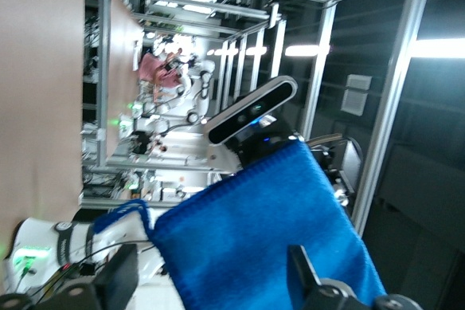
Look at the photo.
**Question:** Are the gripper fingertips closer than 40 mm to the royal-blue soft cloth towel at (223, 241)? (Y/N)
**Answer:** Y

